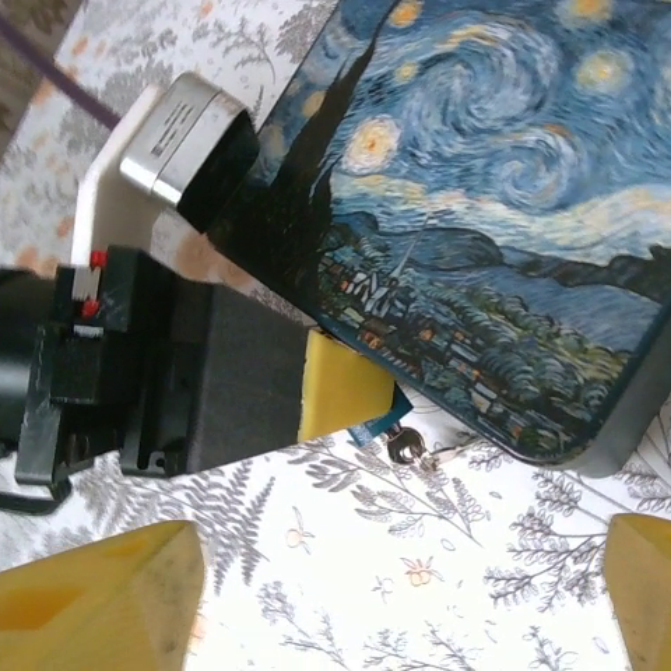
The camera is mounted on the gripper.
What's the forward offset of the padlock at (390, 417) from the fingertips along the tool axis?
0.096 meters

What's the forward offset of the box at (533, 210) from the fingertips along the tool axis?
0.081 meters

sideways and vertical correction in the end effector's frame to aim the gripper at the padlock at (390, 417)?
left by 0.003 meters; down by 0.038 meters

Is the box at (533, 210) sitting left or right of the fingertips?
right

